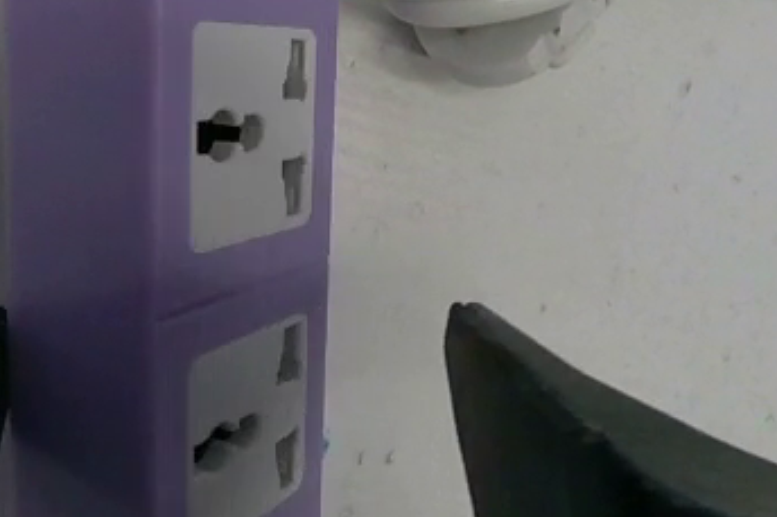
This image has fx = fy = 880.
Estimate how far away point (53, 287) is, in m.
0.125
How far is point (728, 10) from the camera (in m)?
0.239
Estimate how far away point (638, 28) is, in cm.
22.5
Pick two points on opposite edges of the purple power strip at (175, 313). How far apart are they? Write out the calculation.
Physical size ~ 5.1 cm
Endpoints: (7, 313), (326, 313)
Size in the image = 326 - 7 = 319 px
